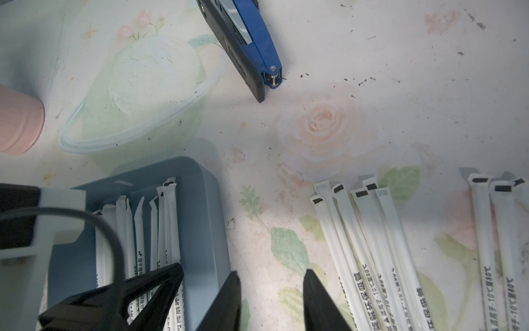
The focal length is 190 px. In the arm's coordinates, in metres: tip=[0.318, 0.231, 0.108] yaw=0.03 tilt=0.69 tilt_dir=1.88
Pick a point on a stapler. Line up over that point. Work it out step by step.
Stapler: at (251, 48)
Spot straight below the gripper: (288, 244)
Offset right in the image ~ -0.034 m
Offset up in the image ~ 0.193 m
Image right, in the arm's axes = (cos(yaw), sin(yaw)) = (cos(0.03), sin(0.03)) = (1.000, 0.030)
Image up, in the arm's axes = (-sin(yaw), cos(yaw)) = (-0.030, 1.000)
Move = offset right * image right + offset up * image up = -0.034 * (1.000, 0.030) + 0.193 * (-0.030, 1.000) = (-0.040, 0.192) m
Target = tip + move = (0.318, 0.231) + (-0.040, 0.192) = (0.278, 0.423) m
Distance to move = sqrt((-0.040)**2 + 0.192**2) = 0.196 m
Lined up to begin with (within 0.02 m)? 0.196 >= 0.02, so no
